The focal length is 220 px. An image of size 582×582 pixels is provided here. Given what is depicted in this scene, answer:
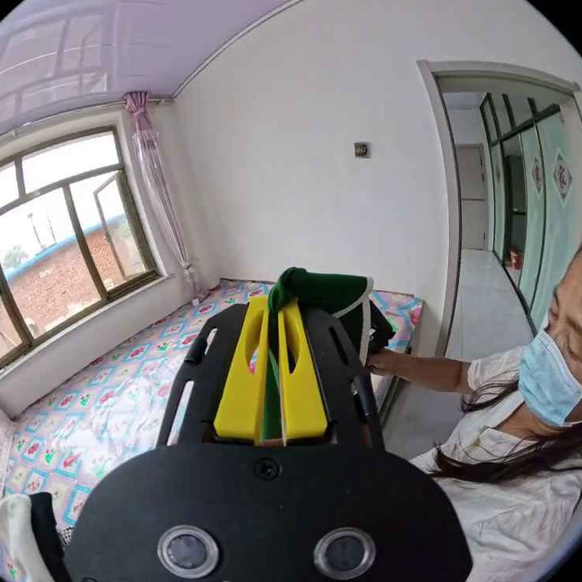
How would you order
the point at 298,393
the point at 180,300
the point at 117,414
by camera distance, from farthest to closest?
the point at 180,300 → the point at 117,414 → the point at 298,393

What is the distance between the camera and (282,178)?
1.637 metres

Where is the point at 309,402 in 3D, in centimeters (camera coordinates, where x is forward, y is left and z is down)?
(6.9, -0.6, 3.7)

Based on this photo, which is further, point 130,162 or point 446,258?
point 130,162

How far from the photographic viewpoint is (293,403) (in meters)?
0.068

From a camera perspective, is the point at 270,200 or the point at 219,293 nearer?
the point at 270,200

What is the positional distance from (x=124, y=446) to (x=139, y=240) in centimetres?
213.0

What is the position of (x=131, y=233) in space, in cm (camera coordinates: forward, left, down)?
(207.7, 181.9, -68.8)

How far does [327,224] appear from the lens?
5.305 feet

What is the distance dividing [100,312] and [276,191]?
2.033m

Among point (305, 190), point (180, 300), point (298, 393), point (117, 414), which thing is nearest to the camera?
point (298, 393)

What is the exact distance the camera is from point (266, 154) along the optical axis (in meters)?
1.608

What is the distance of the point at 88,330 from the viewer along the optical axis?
5.148 feet

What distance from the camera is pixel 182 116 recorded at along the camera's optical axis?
187.4cm

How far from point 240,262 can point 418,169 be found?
1.905 m

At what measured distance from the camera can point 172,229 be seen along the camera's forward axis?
2080mm

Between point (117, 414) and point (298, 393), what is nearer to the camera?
point (298, 393)

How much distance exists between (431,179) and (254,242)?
5.256 ft

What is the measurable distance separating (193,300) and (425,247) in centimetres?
228.7

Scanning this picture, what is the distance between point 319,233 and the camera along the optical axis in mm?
1691

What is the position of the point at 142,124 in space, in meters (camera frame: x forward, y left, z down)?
(1.603, 1.517, -1.794)

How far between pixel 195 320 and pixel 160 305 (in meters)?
0.549

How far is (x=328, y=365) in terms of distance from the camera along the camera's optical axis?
82 millimetres
